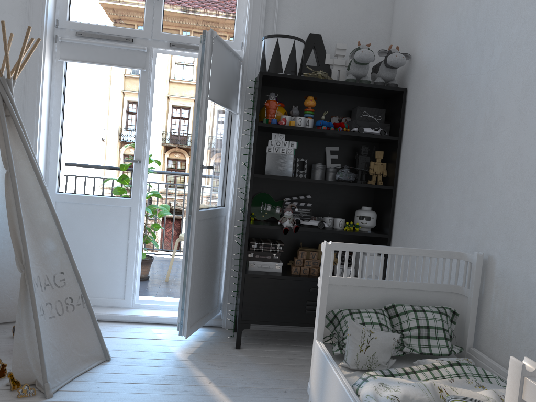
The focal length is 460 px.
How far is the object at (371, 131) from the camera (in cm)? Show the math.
Opposite edges: (351, 129), (386, 132)
Real span ≈ 22.0 cm
Span in pixels = √((386 - 351)² + (132 - 129)²) = 35 px
Distance = focal length · real span / span in pixels = 460 · 22.0 / 35 = 289.1 cm
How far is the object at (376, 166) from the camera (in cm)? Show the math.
Opposite edges: (379, 150), (377, 184)
Real span ≈ 21.9 cm
Span in pixels = √((379 - 377)² + (184 - 150)²) = 34 px
Distance = focal length · real span / span in pixels = 460 · 21.9 / 34 = 296.3 cm
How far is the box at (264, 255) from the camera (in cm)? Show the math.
Opposite edges: (247, 255), (280, 256)
Real span ≈ 21.1 cm
Span in pixels = √((280 - 247)² + (256 - 255)²) = 33 px
Distance = focal length · real span / span in pixels = 460 · 21.1 / 33 = 294.1 cm
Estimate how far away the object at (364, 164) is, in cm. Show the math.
Opposite edges: (366, 145), (361, 183)
Real span ≈ 25.2 cm
Span in pixels = √((366 - 361)² + (183 - 145)²) = 38 px
Distance = focal length · real span / span in pixels = 460 · 25.2 / 38 = 305.1 cm
